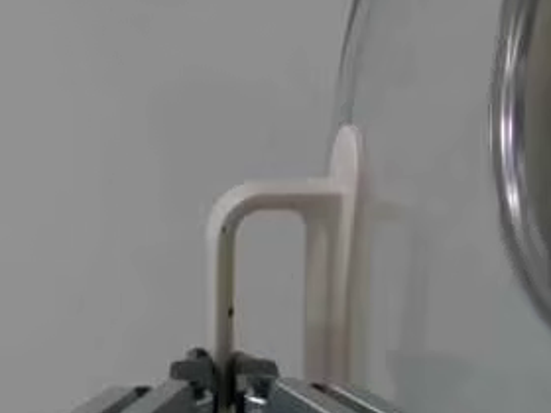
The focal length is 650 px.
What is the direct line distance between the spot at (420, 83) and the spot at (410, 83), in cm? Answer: 0.8
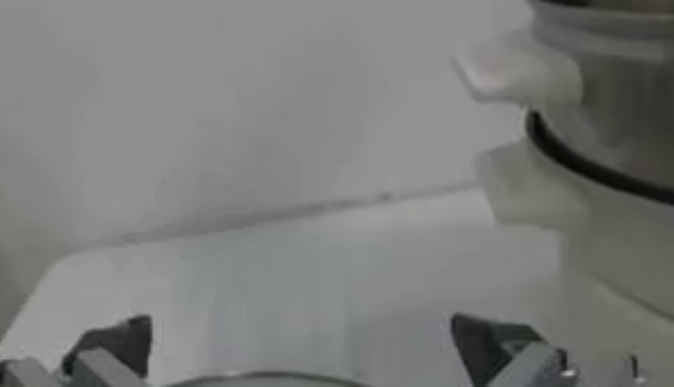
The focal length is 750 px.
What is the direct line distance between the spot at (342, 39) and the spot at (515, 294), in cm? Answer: 26.9
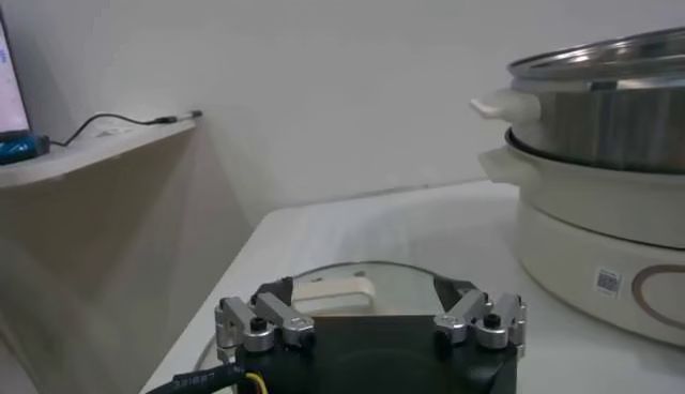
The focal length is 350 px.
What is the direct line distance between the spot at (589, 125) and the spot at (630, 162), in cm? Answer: 3.6
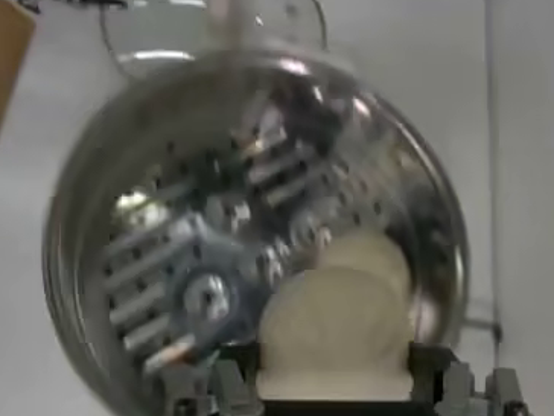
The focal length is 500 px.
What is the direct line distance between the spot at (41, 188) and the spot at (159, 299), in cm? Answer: 25.0
